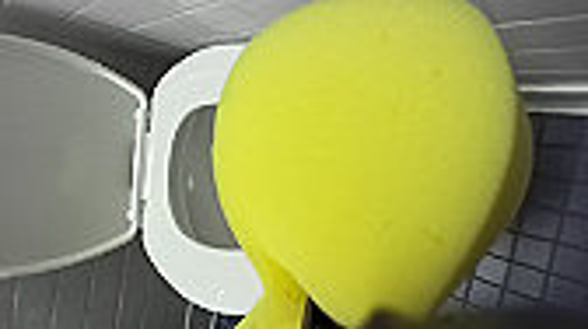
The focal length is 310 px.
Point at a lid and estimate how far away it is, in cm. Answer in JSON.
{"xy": [71, 103], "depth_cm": 51.2}
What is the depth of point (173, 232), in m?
0.502
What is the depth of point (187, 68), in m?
0.493
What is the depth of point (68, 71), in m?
0.508
